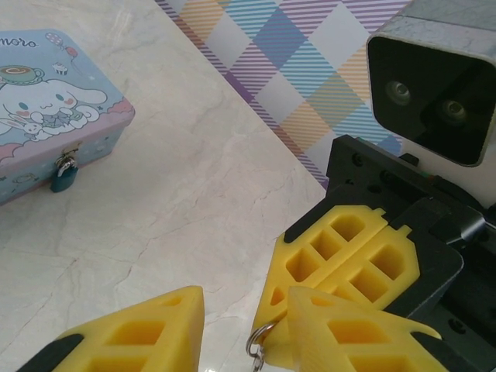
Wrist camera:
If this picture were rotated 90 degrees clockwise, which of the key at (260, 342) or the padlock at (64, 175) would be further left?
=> the key
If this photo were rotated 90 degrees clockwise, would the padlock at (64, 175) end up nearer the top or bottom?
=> top
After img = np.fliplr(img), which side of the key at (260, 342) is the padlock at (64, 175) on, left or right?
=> right
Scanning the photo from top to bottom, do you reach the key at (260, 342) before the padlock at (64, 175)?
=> no
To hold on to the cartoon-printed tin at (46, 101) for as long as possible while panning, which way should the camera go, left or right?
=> left
